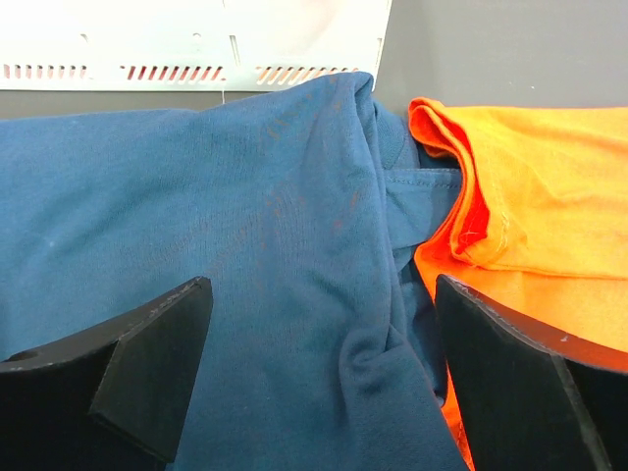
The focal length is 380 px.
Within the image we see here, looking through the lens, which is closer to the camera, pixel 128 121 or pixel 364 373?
pixel 364 373

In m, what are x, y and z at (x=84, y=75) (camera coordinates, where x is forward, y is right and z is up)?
(0.231, -0.143, 0.098)

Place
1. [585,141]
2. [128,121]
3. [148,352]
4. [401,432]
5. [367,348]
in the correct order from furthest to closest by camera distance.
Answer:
[585,141] > [128,121] > [367,348] > [401,432] > [148,352]

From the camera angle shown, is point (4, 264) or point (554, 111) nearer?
point (4, 264)

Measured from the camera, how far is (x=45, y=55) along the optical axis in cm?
21.9

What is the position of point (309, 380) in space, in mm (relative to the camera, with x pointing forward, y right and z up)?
(141, -4, -53)

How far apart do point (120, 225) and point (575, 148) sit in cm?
24.0

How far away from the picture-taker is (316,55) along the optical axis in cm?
21.8

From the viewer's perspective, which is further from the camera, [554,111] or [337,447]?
[554,111]

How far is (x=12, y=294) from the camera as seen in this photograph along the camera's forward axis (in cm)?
16.0

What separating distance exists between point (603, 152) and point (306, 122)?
6.59 inches

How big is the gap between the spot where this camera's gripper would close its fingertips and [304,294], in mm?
10

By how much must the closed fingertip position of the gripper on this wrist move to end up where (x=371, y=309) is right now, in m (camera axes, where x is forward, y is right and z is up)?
(0.004, 0.020, -0.010)

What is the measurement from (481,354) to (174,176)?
0.141m

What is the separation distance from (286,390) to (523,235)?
0.433 ft

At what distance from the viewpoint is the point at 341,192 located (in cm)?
16.7

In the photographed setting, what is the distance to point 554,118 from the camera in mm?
219

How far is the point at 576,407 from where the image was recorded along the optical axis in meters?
0.065

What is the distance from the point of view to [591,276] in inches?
7.44

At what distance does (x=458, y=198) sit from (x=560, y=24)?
0.202 metres

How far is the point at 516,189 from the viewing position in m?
0.190

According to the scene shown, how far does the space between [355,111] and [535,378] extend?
129mm

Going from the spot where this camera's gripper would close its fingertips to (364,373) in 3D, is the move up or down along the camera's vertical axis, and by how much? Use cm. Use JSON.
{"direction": "down", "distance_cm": 3.0}

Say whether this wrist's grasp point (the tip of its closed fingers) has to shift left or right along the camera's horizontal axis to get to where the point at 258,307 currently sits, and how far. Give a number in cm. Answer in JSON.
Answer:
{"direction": "left", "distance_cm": 2.6}

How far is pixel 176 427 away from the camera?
0.115m

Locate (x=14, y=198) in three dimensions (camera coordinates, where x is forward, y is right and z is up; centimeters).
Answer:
(16.5, -13.3, 1.6)

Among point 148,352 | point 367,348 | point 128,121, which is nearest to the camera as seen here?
point 148,352
